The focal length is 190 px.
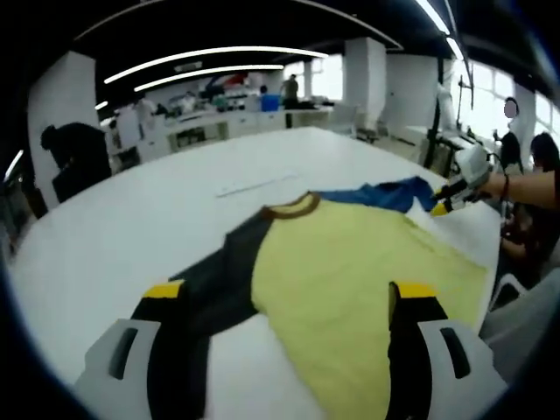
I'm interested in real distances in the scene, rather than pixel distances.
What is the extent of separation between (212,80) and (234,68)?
0.84 metres

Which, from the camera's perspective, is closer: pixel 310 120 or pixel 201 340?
pixel 201 340

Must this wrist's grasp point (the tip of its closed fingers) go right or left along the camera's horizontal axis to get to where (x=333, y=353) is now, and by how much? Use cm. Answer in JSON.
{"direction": "right", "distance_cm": 5.4}

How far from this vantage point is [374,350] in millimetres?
147

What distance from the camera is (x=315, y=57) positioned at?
4532 millimetres

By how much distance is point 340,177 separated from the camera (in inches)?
20.29

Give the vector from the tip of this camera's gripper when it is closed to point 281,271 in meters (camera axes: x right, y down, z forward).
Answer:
(-0.005, 0.044, 0.129)

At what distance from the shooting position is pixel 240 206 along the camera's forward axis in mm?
405

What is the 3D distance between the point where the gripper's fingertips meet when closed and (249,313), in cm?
12.3

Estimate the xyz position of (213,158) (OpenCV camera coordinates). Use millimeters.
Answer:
(-295, -188, 697)

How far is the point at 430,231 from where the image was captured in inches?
12.03

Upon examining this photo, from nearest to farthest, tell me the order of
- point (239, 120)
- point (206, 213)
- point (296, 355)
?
1. point (296, 355)
2. point (206, 213)
3. point (239, 120)

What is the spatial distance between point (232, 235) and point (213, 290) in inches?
4.65

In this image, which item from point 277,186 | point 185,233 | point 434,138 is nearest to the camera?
point 185,233

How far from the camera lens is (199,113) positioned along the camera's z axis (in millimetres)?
4371

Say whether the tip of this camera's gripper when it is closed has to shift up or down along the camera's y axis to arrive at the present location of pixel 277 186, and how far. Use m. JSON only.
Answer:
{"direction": "up", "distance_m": 0.098}

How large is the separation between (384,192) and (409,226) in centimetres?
13.0

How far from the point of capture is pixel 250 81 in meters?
5.20

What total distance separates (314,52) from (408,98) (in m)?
3.13

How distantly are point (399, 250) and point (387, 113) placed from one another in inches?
193.40

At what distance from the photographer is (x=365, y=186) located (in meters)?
0.45

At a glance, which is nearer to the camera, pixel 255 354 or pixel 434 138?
pixel 255 354

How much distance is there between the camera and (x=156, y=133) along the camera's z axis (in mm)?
1649

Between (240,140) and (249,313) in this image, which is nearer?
(249,313)

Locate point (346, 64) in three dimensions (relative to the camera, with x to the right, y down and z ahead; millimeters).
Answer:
(1515, -3611, 3576)

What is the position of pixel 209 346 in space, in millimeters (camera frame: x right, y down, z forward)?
(-91, 167, 158)

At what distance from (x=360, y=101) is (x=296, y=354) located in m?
4.74
